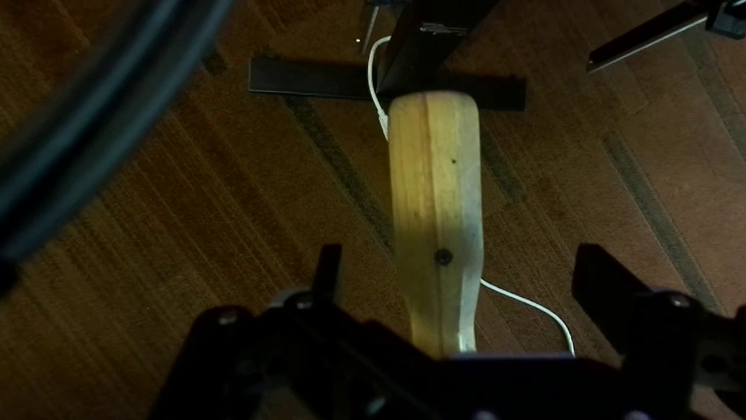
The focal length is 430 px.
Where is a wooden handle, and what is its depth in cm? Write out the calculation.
Position in the image: (433, 117)
Edge pixels: (394, 226), (481, 223)
Size in the image = √((481 - 394)² + (226 - 223)²) = 87 px
True size ≈ 3.4 cm
Distance = focal length · true size / size in the image = 430 · 3.4 / 87 = 16.8 cm
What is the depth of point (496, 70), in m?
1.050
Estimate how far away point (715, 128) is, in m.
1.137
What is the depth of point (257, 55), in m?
0.968
